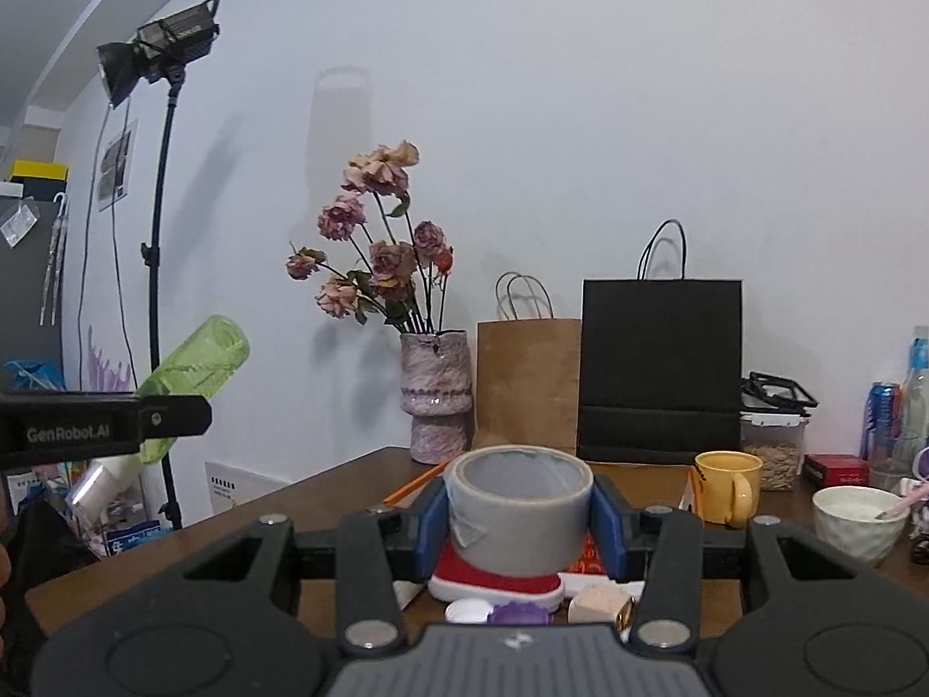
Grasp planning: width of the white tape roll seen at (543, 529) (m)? 0.034 m
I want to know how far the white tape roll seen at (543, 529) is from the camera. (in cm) 11.4 cm
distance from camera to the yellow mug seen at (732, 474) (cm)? 58.4 cm
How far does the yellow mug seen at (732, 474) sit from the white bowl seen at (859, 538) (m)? 0.199 m
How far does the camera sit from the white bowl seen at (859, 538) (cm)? 40.8 cm
